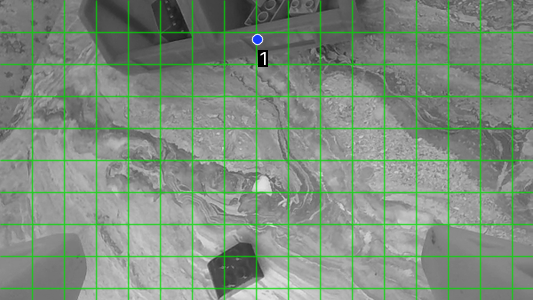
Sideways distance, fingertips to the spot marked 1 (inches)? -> 0.3 in right.
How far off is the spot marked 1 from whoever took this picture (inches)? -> ~13.3 in.
